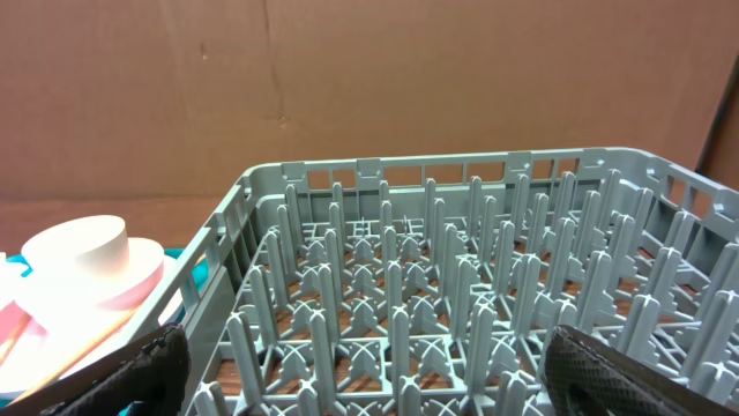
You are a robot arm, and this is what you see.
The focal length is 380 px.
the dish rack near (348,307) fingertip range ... 11 inches
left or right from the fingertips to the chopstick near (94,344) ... Left
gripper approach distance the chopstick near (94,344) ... 6 inches
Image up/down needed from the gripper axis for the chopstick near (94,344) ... Down
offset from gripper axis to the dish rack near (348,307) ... 1 inch to the left, 7 inches down
